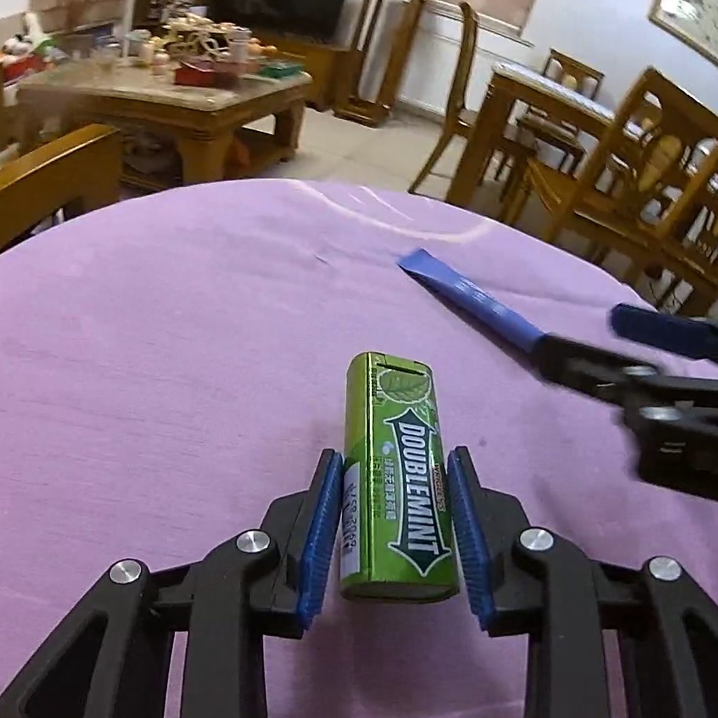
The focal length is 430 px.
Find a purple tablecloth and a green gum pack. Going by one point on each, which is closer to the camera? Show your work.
Purple tablecloth: at (92, 379), depth ≈ 13.1 cm
Green gum pack: at (399, 483), depth ≈ 10.9 cm
Comparison: 10.9 < 13.1
Closer: green gum pack
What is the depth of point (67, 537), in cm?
9.3
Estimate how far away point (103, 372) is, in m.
0.134
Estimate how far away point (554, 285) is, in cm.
27.1
